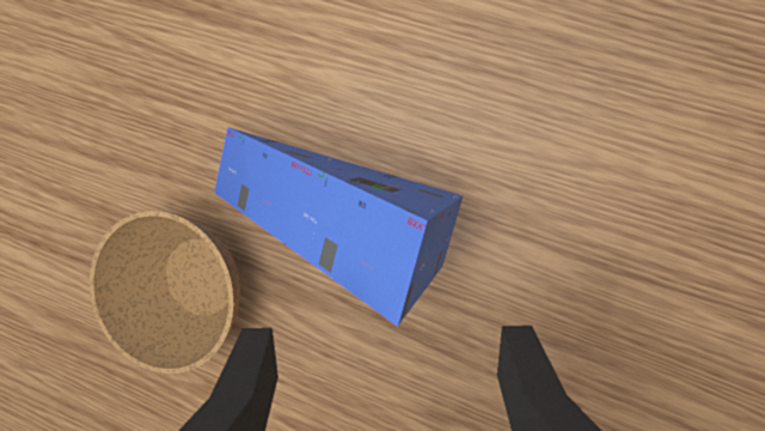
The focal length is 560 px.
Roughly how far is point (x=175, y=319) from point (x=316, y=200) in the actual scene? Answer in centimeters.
15.4 cm

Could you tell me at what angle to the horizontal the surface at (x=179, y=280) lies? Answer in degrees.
0°

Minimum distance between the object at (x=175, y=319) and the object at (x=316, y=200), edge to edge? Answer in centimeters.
1.9 cm

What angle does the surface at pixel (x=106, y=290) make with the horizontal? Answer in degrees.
72°

